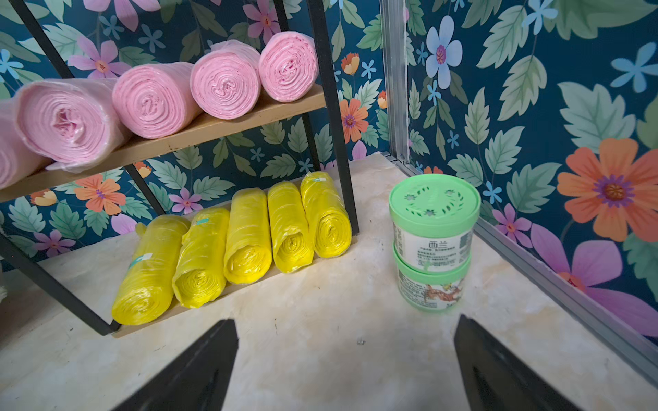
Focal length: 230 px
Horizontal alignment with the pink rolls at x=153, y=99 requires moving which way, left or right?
Left
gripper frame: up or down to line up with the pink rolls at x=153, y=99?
Up
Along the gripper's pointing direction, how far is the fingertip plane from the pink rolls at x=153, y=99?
12 centimeters
